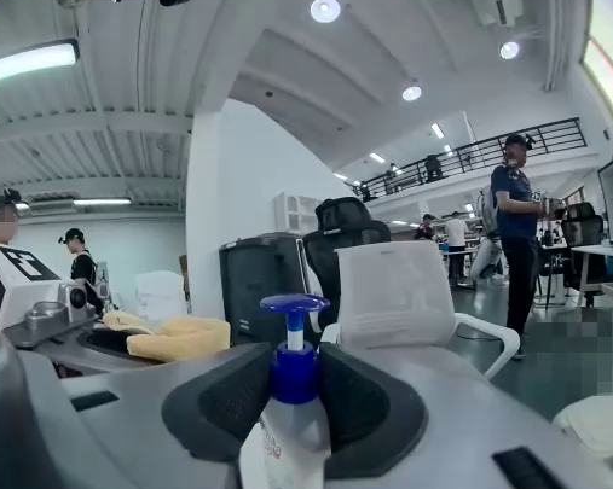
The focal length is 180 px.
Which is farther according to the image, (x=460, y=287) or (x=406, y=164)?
(x=406, y=164)

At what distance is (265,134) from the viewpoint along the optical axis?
9.096 ft

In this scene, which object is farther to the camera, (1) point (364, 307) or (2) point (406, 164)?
(2) point (406, 164)

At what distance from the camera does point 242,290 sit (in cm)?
121.3

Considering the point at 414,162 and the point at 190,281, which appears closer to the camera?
the point at 190,281

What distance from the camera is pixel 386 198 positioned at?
5.460m

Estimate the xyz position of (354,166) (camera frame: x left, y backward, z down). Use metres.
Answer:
(-1.940, -6.984, -3.132)

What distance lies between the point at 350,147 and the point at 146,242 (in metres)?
6.703

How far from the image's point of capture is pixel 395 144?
574.0cm

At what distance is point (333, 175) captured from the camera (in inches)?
147.35

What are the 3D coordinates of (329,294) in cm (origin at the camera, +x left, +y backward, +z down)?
(-13.8, -106.2, 29.3)

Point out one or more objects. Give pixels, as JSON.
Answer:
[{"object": "soap dispenser", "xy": [284, 429]}]

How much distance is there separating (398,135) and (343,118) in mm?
1826

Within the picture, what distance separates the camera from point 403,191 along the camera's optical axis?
5084mm

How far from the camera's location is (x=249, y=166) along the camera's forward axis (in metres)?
2.502

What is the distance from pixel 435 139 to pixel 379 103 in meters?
2.125

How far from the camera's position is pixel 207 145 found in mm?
1377

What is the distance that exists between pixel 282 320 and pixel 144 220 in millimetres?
4087
